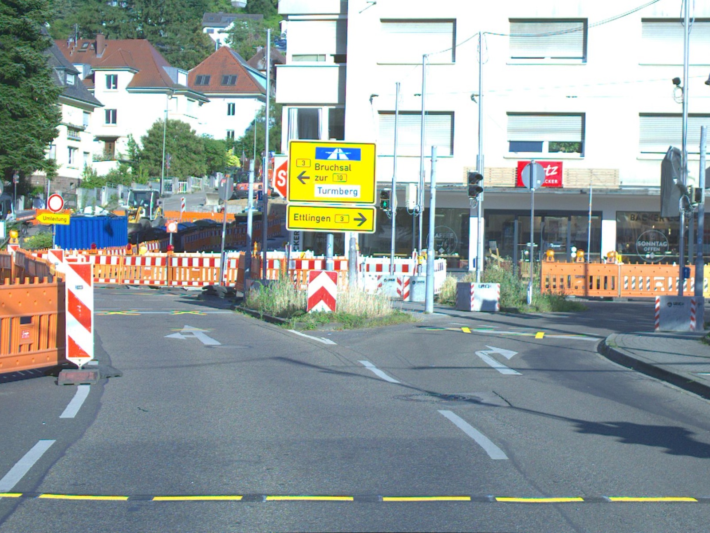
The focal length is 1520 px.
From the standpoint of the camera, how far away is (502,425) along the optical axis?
12927 millimetres

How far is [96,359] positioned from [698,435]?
23.3ft

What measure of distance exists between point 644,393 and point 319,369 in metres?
4.37

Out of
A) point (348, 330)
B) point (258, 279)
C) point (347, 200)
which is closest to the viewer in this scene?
point (348, 330)

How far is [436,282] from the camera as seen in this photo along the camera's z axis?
3697cm

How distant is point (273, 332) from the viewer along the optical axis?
25.4m

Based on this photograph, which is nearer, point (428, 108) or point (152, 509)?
point (152, 509)

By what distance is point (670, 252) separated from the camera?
47.9 metres

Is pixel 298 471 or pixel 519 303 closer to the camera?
pixel 298 471

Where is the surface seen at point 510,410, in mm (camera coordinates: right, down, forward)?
(1439, 1321, 14036)

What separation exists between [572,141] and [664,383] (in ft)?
106

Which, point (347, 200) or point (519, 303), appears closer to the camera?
point (347, 200)

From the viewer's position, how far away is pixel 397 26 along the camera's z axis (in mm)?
49761

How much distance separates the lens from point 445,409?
14.2m

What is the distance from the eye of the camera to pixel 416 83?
4940 cm

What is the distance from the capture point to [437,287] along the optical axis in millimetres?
36900

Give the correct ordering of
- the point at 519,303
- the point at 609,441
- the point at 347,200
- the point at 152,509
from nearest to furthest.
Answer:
1. the point at 152,509
2. the point at 609,441
3. the point at 347,200
4. the point at 519,303

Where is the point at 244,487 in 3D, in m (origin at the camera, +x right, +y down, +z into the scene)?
(-0.69, 1.37, 9.53)

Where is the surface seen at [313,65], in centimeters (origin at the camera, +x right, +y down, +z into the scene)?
(-140, -665, 5076)

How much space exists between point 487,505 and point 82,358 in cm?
849

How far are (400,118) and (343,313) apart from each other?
23.5m

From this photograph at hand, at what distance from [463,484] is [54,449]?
311cm

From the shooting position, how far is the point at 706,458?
36.2ft
